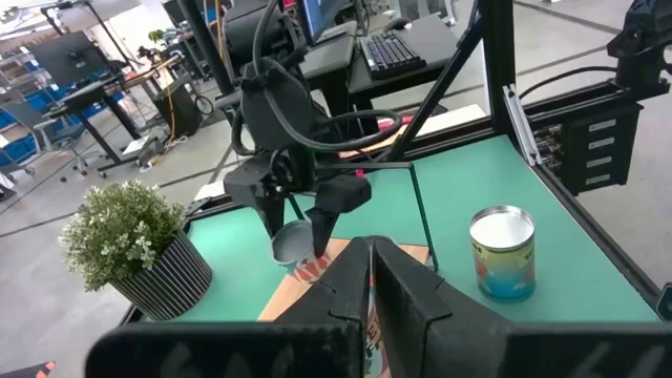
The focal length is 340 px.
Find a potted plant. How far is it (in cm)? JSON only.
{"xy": [131, 251], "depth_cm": 48.2}
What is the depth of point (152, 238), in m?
0.513
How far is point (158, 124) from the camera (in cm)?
446.4
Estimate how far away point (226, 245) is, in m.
0.689
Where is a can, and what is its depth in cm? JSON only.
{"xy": [502, 224], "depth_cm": 37.5}
